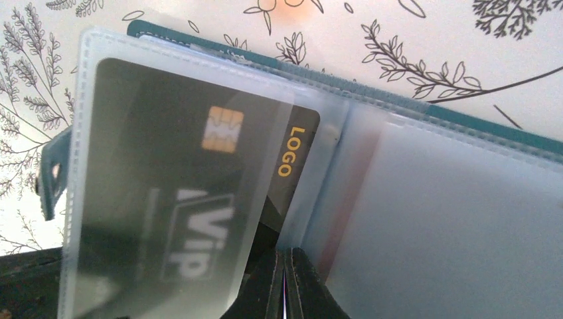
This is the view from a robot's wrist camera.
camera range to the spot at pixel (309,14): 8.4 cm
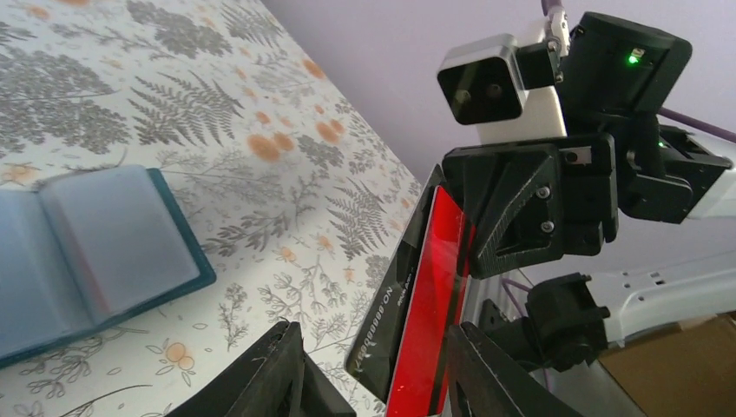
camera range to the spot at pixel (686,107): 57.8 cm
